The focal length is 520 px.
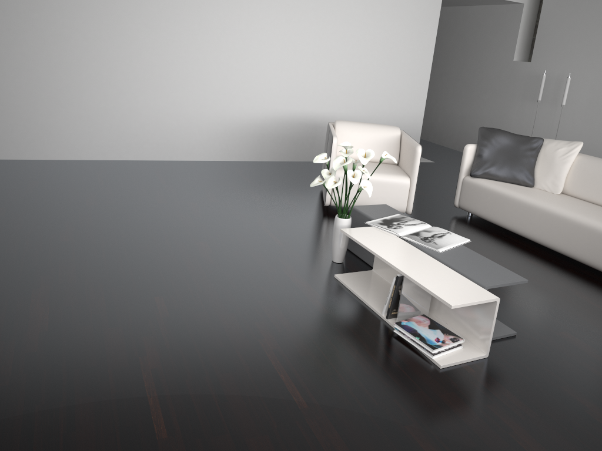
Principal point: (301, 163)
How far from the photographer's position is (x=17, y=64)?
15.9ft

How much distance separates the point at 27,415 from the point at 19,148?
3.82 metres

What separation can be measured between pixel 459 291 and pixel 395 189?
6.47 ft

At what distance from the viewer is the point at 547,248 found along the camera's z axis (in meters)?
4.13

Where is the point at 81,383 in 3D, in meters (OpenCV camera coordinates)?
(-0.85, 0.85, 2.00)

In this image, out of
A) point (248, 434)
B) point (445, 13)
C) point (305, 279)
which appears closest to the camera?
point (248, 434)

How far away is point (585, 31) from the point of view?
631cm

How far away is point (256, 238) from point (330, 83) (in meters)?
3.03

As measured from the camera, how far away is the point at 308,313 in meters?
2.71

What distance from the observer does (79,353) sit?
2182 mm

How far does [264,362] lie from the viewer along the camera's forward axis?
226 cm

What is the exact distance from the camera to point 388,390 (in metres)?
2.15

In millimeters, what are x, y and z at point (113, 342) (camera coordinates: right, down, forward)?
(-827, 789, 2285)

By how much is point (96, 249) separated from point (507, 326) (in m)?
2.44

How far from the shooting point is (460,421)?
79.3 inches

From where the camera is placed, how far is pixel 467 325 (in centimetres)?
258

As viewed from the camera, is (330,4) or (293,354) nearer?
(293,354)

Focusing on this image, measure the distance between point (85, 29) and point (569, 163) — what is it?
4599 mm

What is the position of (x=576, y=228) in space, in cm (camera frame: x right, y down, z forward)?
(198, 47, 372)

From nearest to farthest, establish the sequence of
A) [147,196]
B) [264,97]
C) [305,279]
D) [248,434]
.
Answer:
1. [248,434]
2. [305,279]
3. [147,196]
4. [264,97]

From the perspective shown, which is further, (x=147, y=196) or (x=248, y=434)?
(x=147, y=196)

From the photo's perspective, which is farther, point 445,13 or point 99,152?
point 445,13

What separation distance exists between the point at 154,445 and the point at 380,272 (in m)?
1.81
